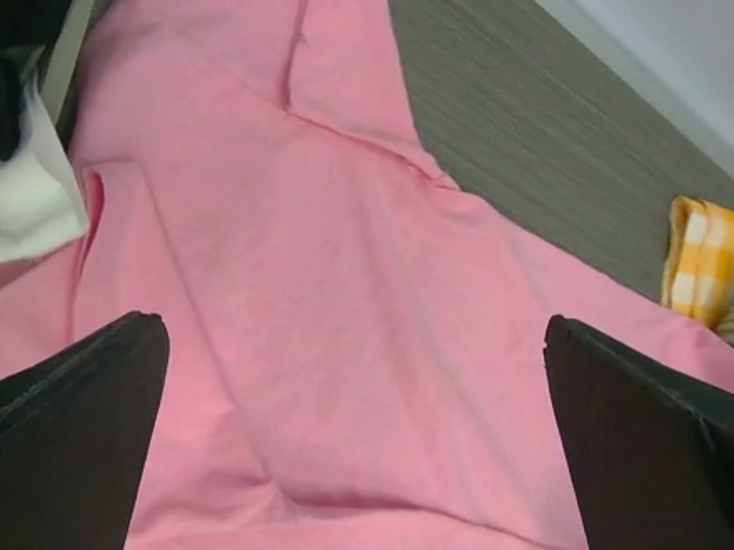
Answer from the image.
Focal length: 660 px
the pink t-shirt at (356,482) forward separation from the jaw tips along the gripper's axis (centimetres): 6.0
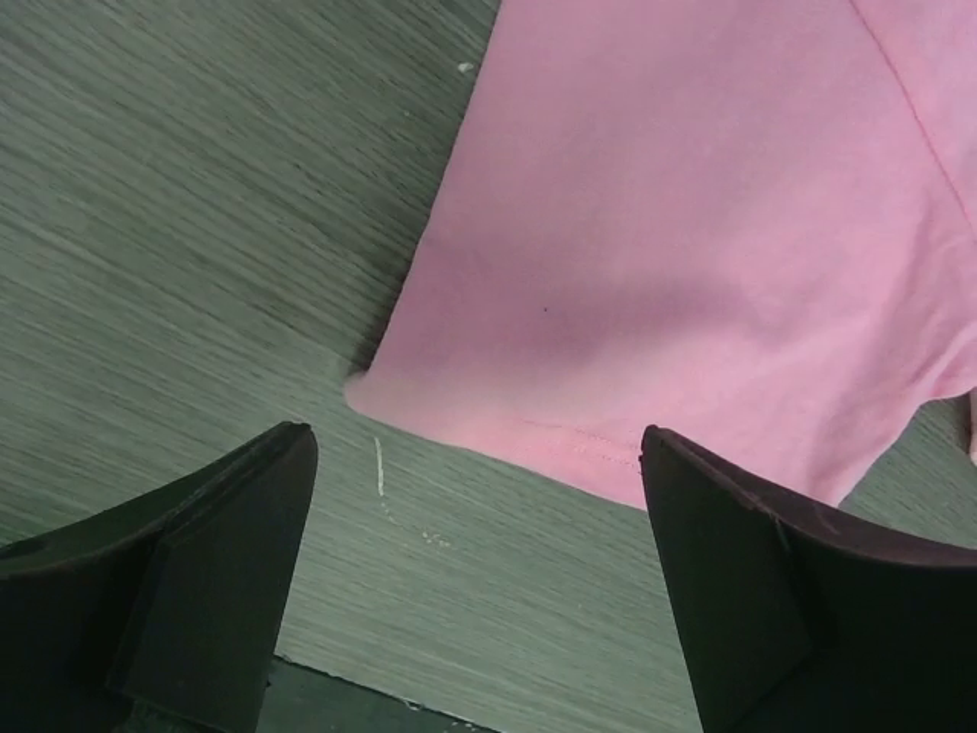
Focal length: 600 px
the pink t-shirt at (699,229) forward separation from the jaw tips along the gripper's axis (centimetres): 6.3
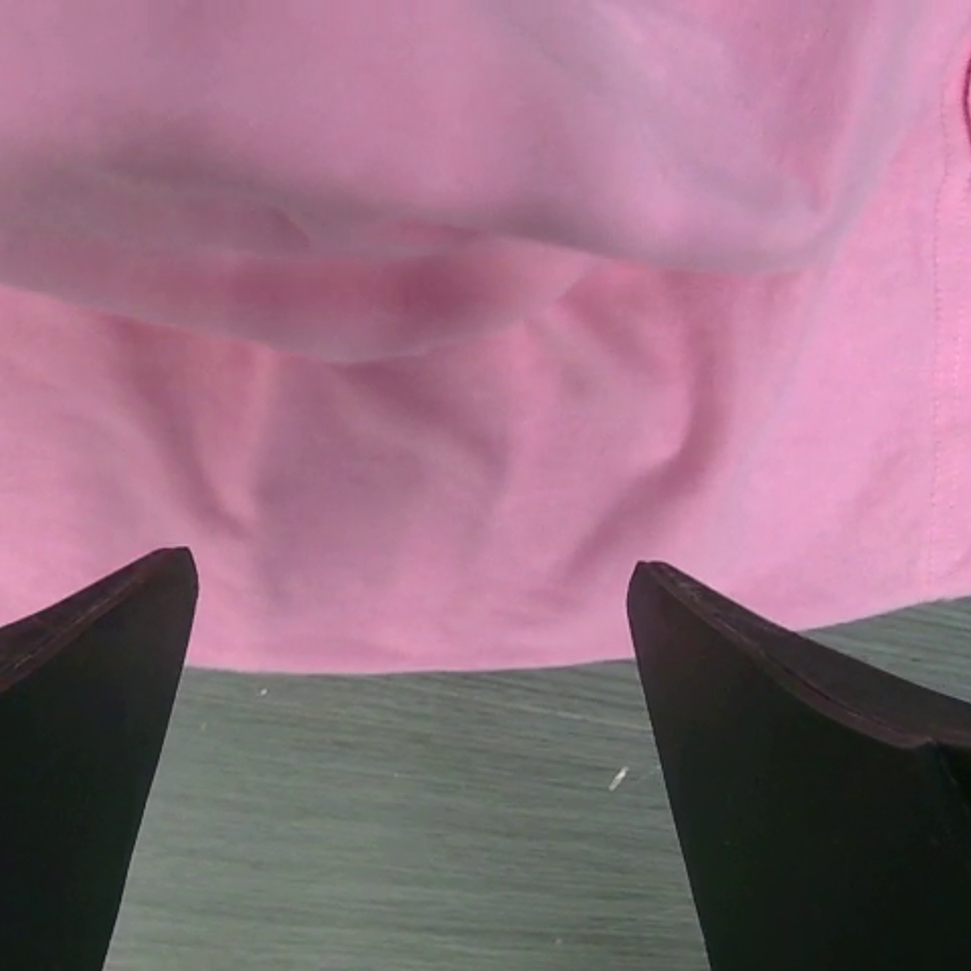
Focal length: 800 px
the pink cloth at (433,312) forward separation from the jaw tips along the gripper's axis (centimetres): 6.5
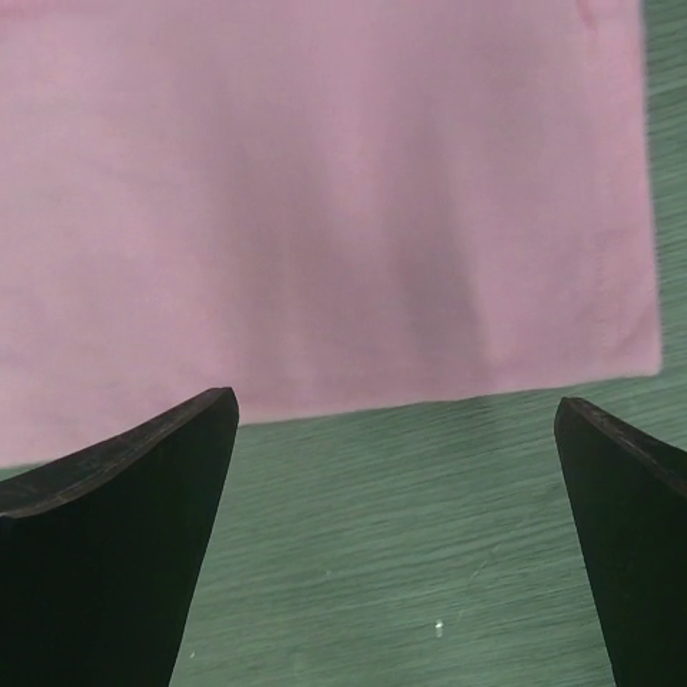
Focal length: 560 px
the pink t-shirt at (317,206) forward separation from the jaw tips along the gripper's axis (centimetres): 8.5
